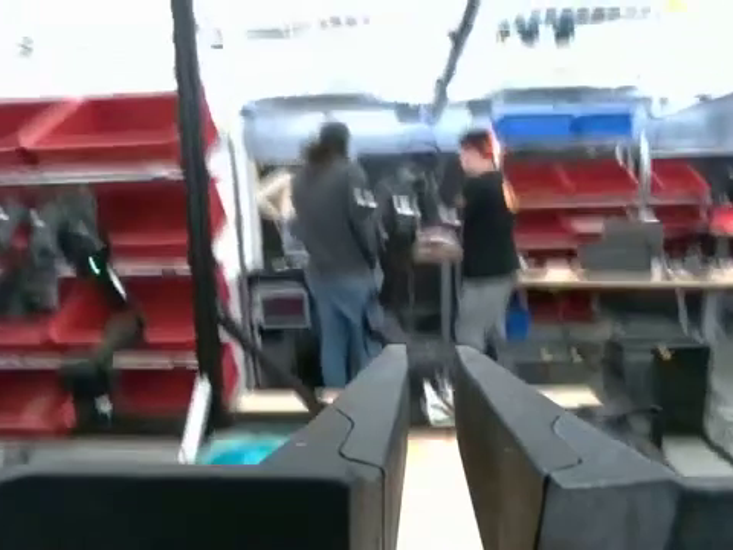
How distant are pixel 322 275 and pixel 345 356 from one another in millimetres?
474

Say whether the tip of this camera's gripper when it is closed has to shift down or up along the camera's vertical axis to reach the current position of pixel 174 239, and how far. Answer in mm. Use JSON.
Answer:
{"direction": "up", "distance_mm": 142}

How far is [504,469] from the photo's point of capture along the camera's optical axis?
7.5 centimetres

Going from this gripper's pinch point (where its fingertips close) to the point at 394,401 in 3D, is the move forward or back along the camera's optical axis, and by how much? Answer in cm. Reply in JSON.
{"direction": "back", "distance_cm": 3.2}

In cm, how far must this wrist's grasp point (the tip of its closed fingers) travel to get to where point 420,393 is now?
82.3

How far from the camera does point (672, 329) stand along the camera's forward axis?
308.4 cm

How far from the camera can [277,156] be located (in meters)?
4.457

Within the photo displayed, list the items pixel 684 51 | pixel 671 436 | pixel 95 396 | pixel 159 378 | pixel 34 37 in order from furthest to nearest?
pixel 684 51
pixel 34 37
pixel 671 436
pixel 159 378
pixel 95 396

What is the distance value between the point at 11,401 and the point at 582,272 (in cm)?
305.4

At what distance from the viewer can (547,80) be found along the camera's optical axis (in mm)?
3951

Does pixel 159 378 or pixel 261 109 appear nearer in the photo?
pixel 159 378

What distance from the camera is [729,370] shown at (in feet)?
10.798

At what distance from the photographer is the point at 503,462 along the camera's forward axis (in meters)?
0.074

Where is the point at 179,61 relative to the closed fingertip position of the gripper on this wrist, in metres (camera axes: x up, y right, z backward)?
(0.361, -0.315, -0.692)

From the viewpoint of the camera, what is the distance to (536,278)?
120.29 inches

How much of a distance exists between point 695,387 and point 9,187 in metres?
3.083

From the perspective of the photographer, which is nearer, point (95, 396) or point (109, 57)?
point (95, 396)

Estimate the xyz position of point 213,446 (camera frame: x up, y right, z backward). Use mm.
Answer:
(-293, -261, -846)

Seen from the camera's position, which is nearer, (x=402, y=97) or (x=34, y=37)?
(x=34, y=37)

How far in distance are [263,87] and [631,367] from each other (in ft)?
11.161

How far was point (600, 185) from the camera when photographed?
371.4cm

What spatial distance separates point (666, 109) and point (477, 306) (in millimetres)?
2717

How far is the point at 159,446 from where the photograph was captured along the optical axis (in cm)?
88.7

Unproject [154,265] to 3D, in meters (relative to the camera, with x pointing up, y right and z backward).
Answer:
(0.034, -0.731, -1.731)

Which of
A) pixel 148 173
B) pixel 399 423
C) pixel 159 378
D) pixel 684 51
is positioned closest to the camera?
pixel 399 423

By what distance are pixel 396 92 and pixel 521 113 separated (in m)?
1.017

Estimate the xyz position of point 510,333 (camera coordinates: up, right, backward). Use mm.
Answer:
(-366, 900, -3039)
